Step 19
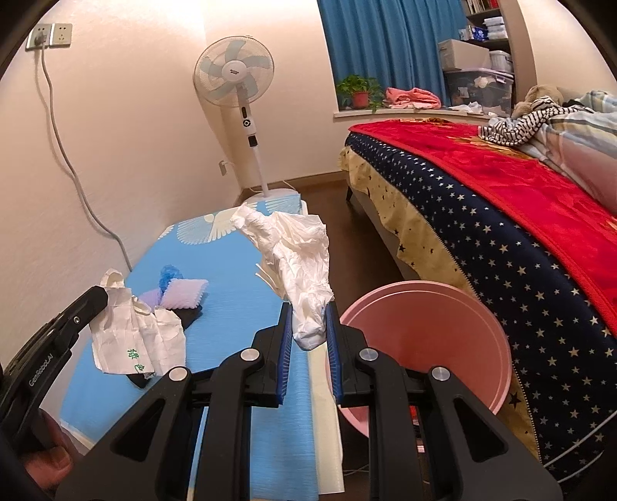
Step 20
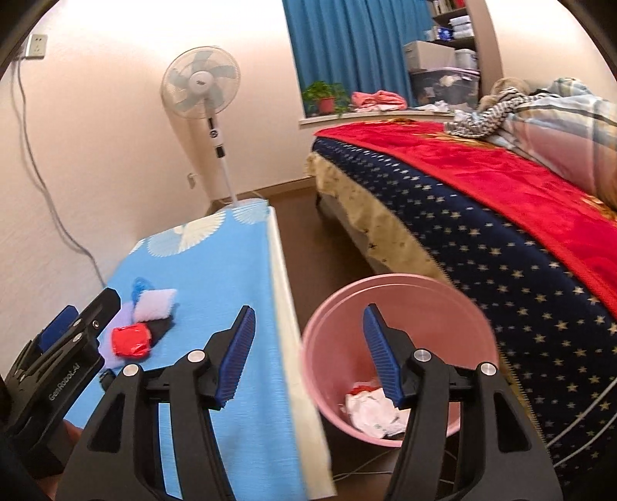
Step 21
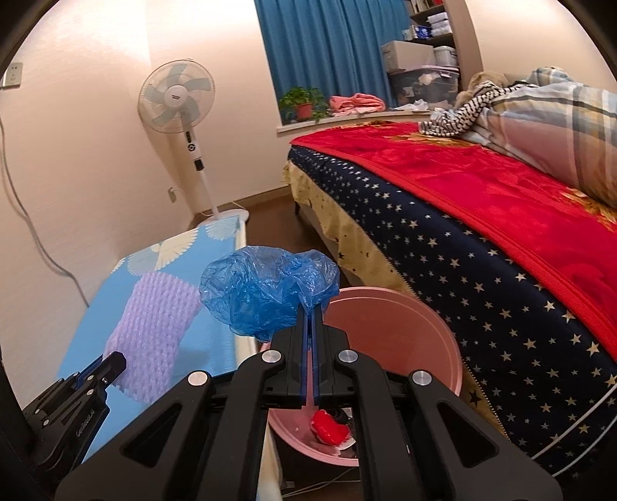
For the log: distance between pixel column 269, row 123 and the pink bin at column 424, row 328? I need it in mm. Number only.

1549

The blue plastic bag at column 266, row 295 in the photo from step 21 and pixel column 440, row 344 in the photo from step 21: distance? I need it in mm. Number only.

254

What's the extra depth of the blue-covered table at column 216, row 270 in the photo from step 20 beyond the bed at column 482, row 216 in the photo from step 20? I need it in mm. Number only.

199

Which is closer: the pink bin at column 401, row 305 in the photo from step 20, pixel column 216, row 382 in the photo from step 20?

pixel column 216, row 382 in the photo from step 20

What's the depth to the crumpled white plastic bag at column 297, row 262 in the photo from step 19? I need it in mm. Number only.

136

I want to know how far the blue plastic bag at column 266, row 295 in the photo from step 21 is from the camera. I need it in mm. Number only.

127

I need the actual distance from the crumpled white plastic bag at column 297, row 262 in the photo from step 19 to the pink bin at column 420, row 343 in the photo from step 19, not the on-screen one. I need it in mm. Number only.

351

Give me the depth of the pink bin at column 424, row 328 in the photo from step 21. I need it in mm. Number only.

291

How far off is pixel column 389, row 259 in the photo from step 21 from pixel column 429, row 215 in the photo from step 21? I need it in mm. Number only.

117

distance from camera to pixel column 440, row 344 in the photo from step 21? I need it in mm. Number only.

258

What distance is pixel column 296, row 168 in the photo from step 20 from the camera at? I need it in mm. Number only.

1614

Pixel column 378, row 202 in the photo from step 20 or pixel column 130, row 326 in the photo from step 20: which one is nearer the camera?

pixel column 130, row 326 in the photo from step 20

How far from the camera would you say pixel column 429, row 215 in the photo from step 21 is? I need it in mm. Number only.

261

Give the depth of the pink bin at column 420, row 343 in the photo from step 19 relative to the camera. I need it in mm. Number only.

371

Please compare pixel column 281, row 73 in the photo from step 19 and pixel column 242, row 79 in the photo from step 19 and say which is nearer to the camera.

pixel column 242, row 79 in the photo from step 19

